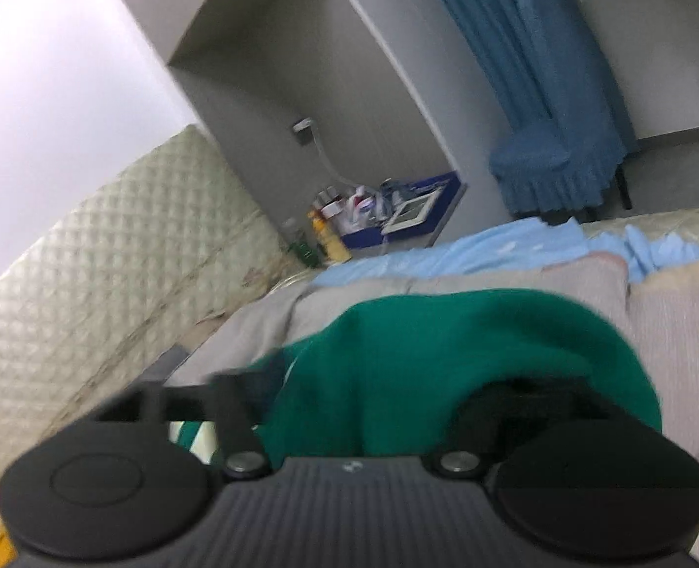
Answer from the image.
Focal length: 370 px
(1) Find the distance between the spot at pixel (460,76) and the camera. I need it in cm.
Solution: ~132.0 centimeters
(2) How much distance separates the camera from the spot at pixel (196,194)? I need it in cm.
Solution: ~99.9 centimeters
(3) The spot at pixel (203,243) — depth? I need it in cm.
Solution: ~100.2 centimeters
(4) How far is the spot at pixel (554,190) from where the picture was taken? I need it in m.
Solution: ~1.115 meters
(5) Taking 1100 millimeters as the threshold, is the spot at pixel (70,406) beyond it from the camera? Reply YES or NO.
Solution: NO
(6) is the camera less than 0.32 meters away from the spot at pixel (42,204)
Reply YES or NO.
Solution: NO
